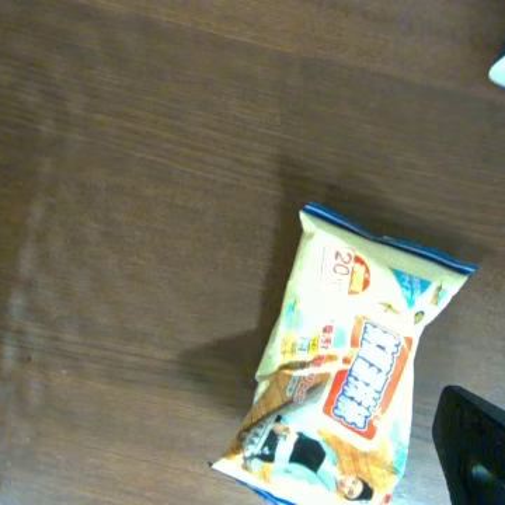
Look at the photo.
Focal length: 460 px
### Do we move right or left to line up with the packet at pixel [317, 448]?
Right

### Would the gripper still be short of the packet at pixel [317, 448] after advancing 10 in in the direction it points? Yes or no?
No

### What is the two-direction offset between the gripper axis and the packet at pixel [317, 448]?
Right: 2.8 in, then down: 7.3 in

